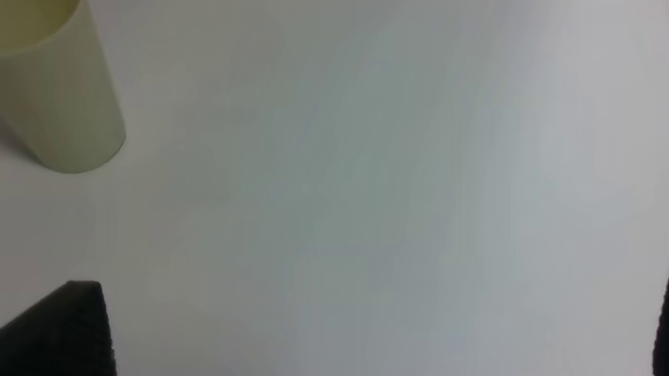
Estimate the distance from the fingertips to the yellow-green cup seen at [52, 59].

Close to 262 millimeters.

